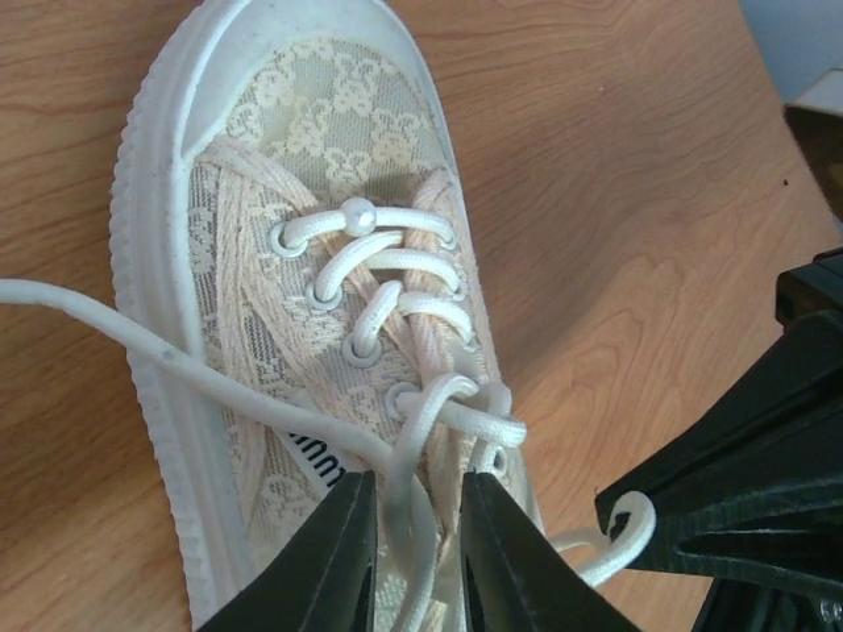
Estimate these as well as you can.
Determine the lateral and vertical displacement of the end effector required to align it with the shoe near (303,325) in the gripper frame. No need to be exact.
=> left: 3 centimeters / up: 2 centimeters
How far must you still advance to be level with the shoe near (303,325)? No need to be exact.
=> about 3 centimeters
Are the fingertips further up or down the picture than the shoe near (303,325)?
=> down
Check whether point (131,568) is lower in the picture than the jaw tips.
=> yes
